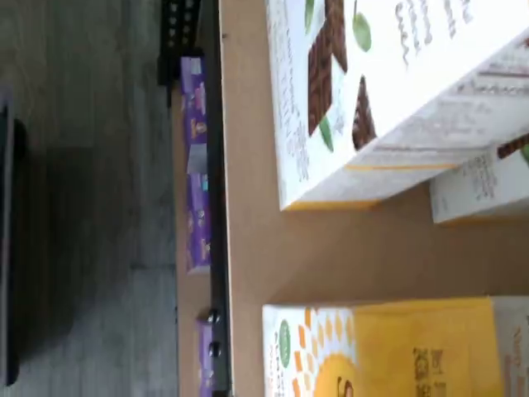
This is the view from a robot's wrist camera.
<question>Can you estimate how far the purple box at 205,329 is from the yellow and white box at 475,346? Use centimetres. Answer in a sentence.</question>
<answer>Measured point to point, the yellow and white box at 475,346 and the purple box at 205,329 are 59.2cm apart.</answer>
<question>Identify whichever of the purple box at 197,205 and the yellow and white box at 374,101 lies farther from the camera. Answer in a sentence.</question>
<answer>Looking at the purple box at 197,205 and the yellow and white box at 374,101, the one further back is the purple box.</answer>
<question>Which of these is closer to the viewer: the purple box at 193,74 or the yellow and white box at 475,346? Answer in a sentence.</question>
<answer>Comparing how far the purple box at 193,74 and the yellow and white box at 475,346 are from the camera, the nearer is the yellow and white box.</answer>
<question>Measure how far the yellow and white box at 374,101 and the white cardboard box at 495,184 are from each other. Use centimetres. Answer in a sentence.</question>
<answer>distance from the yellow and white box at 374,101 to the white cardboard box at 495,184 is roughly 12.2cm</answer>
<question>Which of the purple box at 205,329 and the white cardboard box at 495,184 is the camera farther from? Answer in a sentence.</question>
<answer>For the purple box at 205,329 versus the white cardboard box at 495,184, the deeper object is the purple box.</answer>
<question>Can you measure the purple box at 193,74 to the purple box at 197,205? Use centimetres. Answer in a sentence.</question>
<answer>The actual distance between the purple box at 193,74 and the purple box at 197,205 is close to 20.3cm.</answer>
